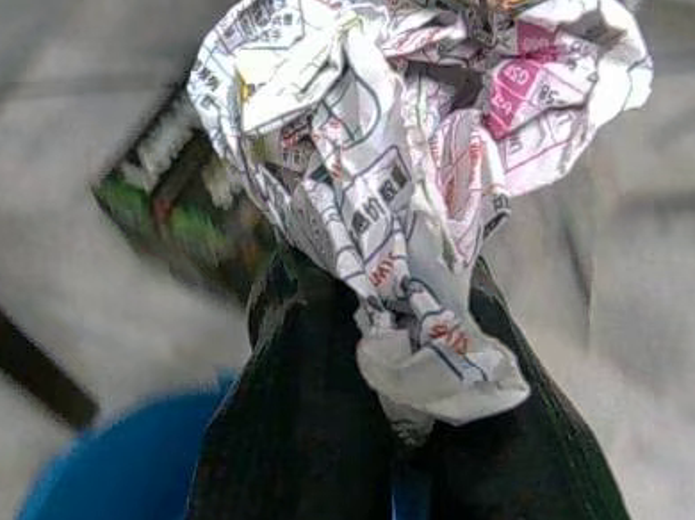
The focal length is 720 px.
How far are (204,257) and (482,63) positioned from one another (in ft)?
2.16

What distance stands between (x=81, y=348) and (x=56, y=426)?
87 millimetres

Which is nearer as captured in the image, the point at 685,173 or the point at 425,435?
the point at 425,435

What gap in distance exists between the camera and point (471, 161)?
0.224 feet

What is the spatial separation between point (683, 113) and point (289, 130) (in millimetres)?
963

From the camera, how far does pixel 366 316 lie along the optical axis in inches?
2.57

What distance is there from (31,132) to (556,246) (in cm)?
67.0

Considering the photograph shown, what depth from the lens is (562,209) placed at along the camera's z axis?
2.840 ft

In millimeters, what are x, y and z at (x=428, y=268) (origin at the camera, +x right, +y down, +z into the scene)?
(7, 1, 62)

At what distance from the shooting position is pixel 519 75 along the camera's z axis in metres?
0.07

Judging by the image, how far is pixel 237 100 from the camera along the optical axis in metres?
0.07

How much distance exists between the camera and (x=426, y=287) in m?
0.06

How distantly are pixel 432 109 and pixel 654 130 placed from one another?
0.93 metres

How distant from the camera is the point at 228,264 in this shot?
71.1 centimetres

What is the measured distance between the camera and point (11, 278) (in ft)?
2.74

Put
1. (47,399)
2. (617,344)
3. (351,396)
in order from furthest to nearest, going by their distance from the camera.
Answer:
(617,344) > (47,399) > (351,396)

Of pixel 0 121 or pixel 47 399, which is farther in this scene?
pixel 0 121

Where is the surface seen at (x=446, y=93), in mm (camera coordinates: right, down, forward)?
(10, -17, 75)

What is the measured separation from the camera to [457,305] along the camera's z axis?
0.06 metres

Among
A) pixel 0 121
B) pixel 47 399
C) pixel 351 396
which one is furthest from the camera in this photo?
pixel 0 121

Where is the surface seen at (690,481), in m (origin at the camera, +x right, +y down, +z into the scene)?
(0.335, 0.216, 0.741)

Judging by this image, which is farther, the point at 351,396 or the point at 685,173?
the point at 685,173

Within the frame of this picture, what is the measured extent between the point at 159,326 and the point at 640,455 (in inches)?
20.51
